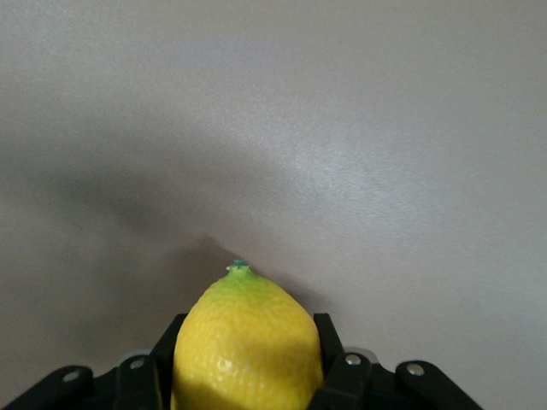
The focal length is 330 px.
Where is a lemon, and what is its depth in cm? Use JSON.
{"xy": [248, 349], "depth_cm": 11.7}
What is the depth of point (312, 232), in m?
0.168
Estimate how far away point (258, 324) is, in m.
0.124
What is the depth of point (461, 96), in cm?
16.6
